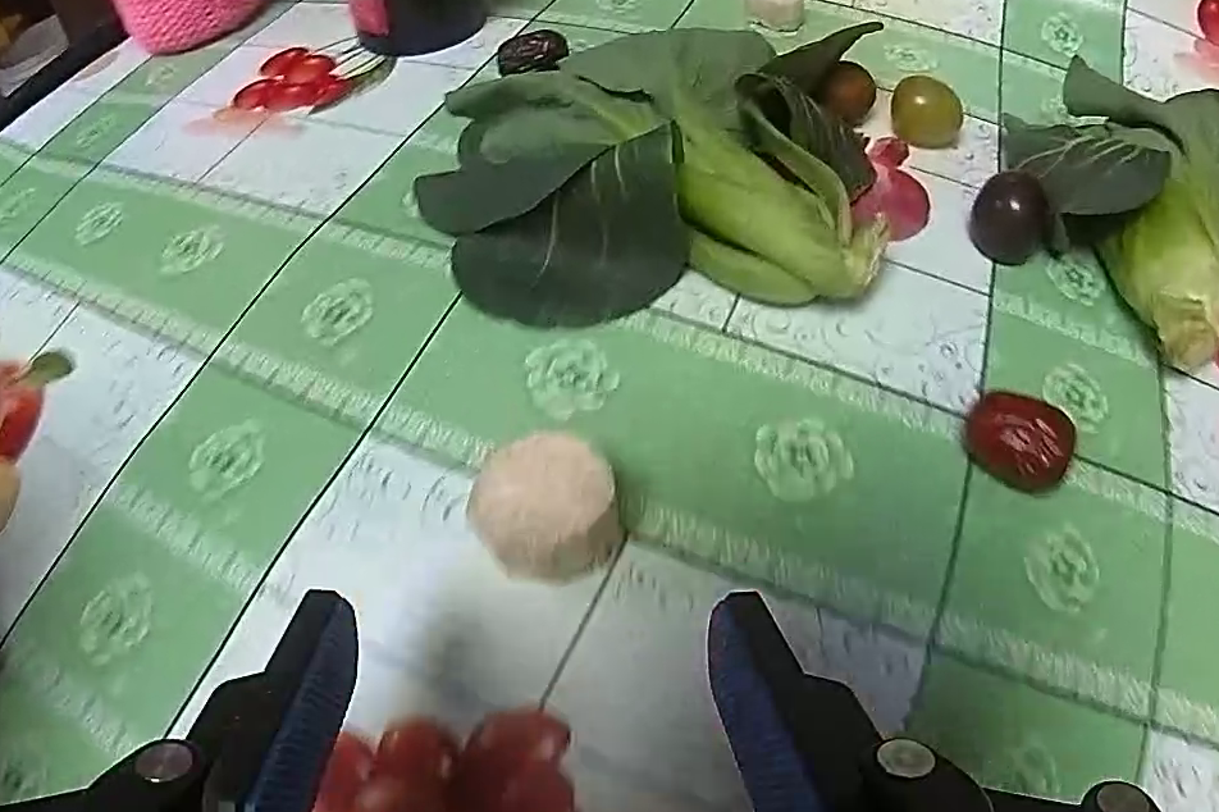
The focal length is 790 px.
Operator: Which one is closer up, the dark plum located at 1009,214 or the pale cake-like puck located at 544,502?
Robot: The pale cake-like puck.
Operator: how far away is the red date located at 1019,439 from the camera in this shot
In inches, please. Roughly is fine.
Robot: 6 inches.
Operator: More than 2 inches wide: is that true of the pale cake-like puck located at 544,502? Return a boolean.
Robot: False
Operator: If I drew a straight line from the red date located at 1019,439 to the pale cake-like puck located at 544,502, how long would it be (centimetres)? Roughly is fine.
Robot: 10 centimetres.
